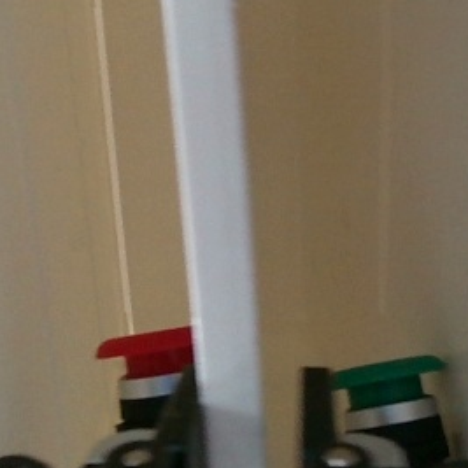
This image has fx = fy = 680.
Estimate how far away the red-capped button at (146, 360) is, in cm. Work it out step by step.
Physical span ≈ 1.3 cm
Edge pixels: (142, 333), (149, 376)
Span in the image = √((149 - 142)² + (376 - 333)²) = 44 px
Distance from the camera = focal length · physical span / span in the image = 680 · 1.3 / 44 = 20.1 cm
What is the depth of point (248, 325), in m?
0.132
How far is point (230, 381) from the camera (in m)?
0.134
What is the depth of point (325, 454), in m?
0.122
